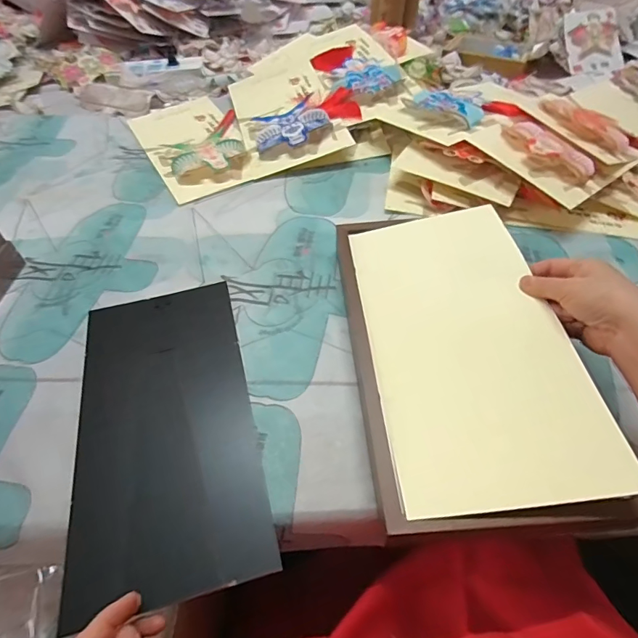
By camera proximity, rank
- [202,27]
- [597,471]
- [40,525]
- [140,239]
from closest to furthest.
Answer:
[597,471], [40,525], [140,239], [202,27]

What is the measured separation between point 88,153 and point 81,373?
50.3cm

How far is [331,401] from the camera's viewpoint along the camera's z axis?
1.455 feet

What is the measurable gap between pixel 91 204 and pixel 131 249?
6.00 inches

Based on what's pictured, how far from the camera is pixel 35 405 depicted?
1.461 ft

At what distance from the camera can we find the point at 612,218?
60.5cm

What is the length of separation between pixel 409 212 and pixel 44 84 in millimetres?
934

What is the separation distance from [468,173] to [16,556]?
0.69m

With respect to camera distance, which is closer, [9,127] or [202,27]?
[9,127]

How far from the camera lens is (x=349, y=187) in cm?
65.9

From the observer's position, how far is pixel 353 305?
1.551 ft

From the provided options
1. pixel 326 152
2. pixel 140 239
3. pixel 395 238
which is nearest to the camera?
pixel 395 238

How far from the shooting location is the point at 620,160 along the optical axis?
63.6cm

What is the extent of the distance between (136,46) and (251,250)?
2.651 feet

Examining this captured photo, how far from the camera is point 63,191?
687mm

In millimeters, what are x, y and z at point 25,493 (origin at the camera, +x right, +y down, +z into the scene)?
(-272, 160, 395)

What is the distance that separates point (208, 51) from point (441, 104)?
63.4 centimetres

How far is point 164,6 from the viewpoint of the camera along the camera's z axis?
952 millimetres

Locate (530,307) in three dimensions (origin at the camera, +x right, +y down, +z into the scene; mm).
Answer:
(202, -12, 423)

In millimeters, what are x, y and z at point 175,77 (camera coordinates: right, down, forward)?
(-319, -536, 897)

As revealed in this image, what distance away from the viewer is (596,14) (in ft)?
3.03

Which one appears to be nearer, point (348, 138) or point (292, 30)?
point (348, 138)

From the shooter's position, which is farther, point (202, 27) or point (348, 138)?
point (202, 27)
